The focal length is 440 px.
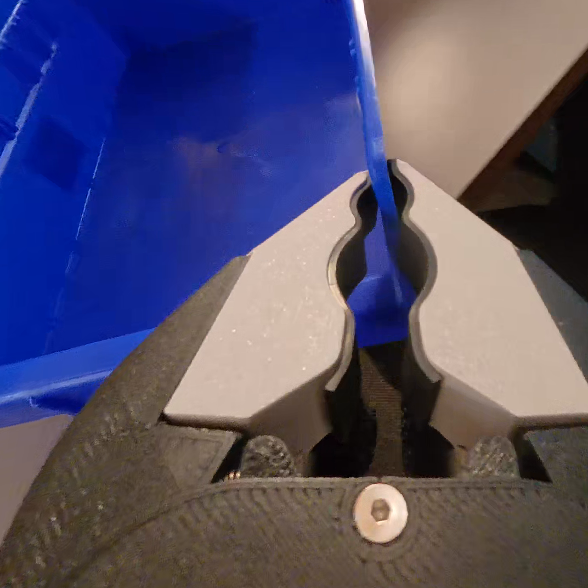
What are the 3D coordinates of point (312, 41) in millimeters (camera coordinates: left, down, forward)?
(-15, -179, 287)

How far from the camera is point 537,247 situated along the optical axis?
352mm

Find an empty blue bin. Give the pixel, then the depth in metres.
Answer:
[172, 145], 0.292 metres

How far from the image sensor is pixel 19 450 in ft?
0.815

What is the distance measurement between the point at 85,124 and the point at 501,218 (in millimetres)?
340

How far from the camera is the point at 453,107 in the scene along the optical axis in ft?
0.776

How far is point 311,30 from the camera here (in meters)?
0.293

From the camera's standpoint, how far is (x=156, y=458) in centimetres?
6.9

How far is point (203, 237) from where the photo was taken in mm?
251

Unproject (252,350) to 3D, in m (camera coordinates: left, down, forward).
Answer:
(0.006, 0.008, 0.080)

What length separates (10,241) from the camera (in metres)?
0.251

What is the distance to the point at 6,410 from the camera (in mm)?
182
